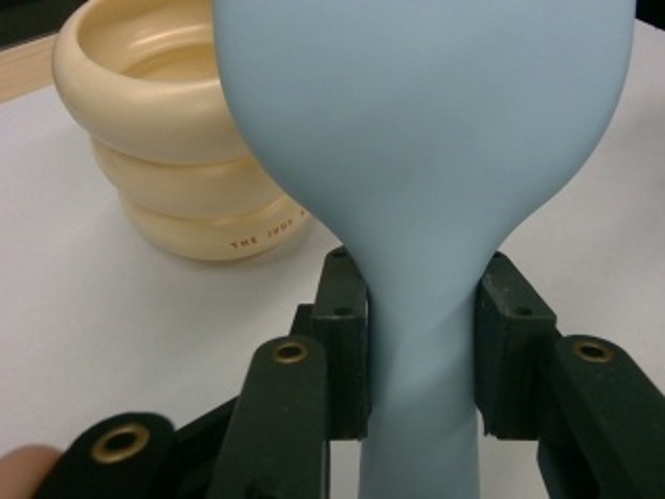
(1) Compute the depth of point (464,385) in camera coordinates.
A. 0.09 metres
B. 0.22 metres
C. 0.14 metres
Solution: A. 0.09 metres
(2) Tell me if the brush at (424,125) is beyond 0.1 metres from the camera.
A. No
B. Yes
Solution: A. No
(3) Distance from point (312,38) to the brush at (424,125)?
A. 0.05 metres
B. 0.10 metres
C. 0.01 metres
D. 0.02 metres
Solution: D. 0.02 metres
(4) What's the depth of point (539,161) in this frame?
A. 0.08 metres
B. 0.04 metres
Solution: A. 0.08 metres
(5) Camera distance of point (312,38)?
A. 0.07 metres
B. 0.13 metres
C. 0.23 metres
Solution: A. 0.07 metres
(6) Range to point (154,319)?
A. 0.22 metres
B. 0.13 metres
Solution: A. 0.22 metres
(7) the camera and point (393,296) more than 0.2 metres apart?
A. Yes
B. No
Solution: B. No
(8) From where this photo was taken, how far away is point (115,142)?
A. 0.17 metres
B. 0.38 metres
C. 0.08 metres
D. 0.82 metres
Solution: A. 0.17 metres
